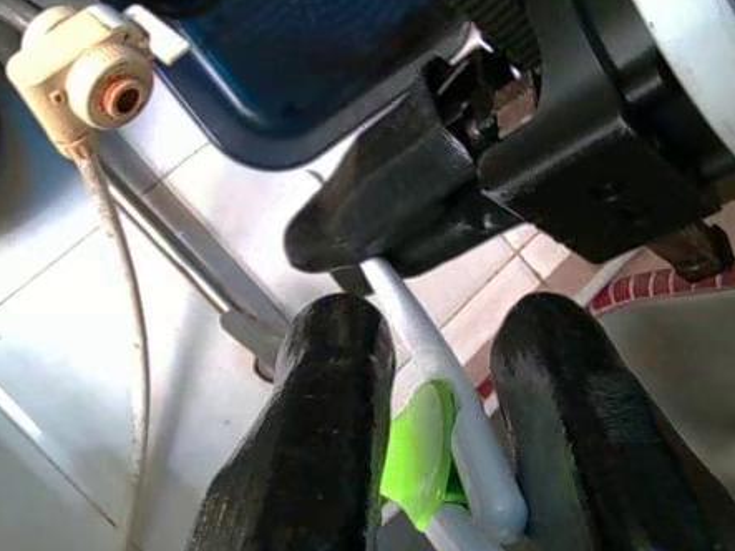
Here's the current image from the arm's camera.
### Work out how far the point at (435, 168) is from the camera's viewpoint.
approx. 0.137m

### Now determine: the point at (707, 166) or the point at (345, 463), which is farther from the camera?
the point at (707, 166)

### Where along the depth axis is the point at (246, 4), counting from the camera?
approx. 0.501m

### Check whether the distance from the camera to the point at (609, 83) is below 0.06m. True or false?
false

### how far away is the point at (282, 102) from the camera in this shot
approx. 0.510m

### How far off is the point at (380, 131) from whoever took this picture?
approx. 0.149m

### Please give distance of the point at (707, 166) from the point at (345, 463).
approx. 0.076m

